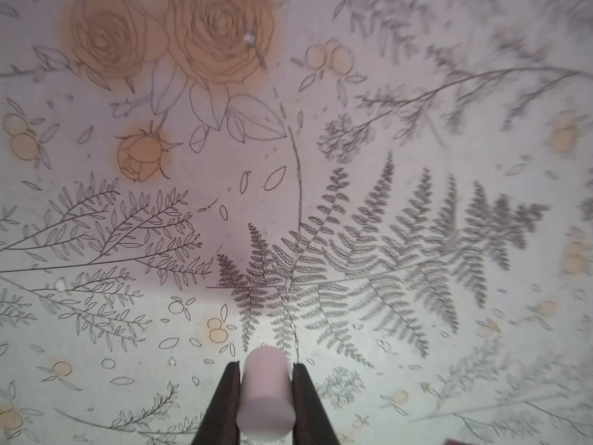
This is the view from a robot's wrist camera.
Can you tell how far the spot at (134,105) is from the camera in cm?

The spot at (134,105) lies at roughly 9.0 centimetres from the camera.

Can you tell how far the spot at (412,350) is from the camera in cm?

The spot at (412,350) lies at roughly 13.2 centimetres from the camera.

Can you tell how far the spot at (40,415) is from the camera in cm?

The spot at (40,415) lies at roughly 11.0 centimetres from the camera.

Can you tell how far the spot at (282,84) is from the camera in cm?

The spot at (282,84) lies at roughly 9.6 centimetres from the camera.

